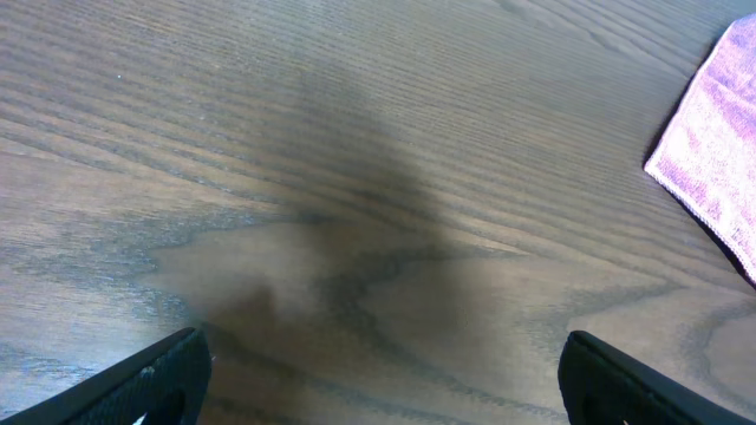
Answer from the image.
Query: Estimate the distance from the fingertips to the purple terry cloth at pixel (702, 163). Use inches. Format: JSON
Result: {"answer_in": 12.1}
